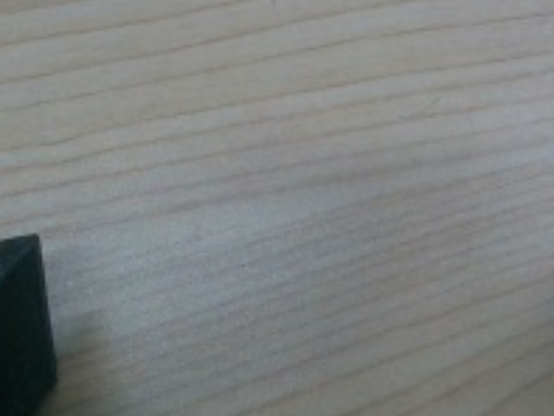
Is point (170, 7) out past 20cm from the camera? Yes or no?
Answer:
no
Find the distance between point (392, 212) and the camera.
Answer:
roughly 11.2cm
What's the depth of point (321, 130) in this frame?
Answer:
roughly 12.0cm
Guess how far point (32, 184) is from the lens.
Answer:
roughly 11.6cm
